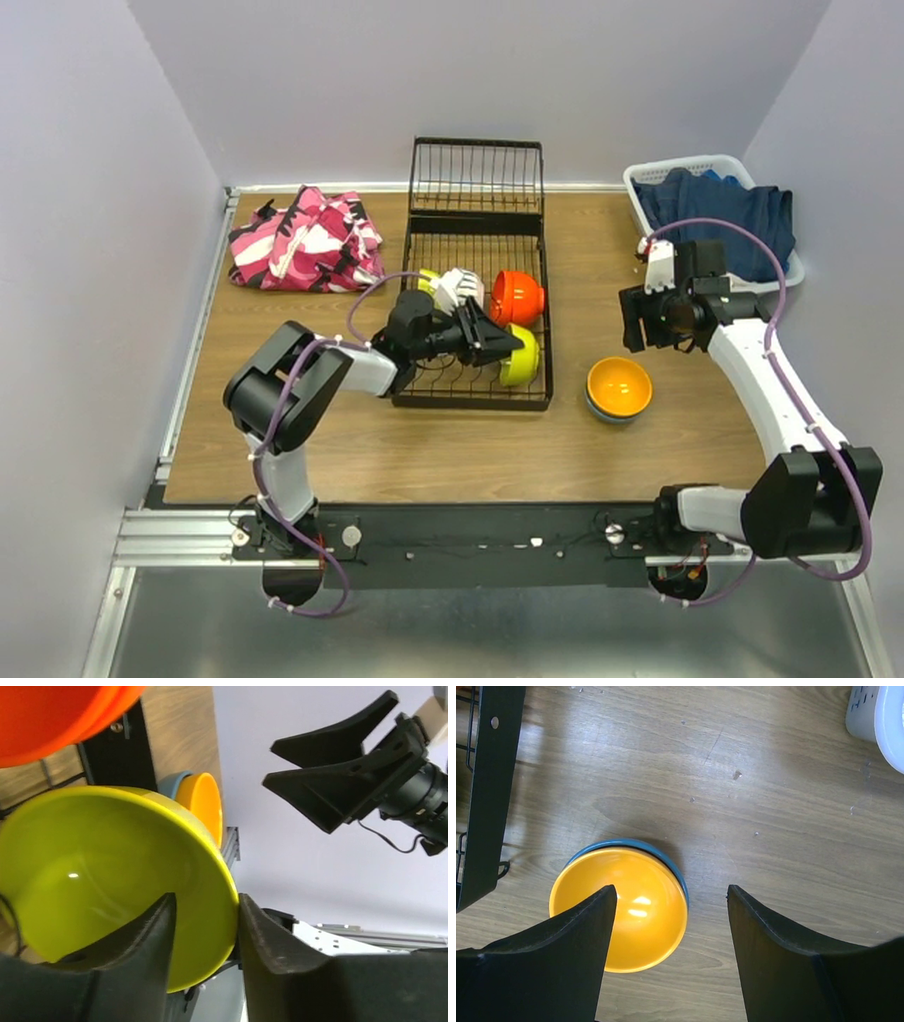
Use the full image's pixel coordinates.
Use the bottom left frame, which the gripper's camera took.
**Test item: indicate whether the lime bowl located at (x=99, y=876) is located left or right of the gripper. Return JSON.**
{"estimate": "left"}

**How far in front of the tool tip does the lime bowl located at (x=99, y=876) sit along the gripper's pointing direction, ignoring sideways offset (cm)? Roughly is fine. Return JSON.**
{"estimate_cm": 2}

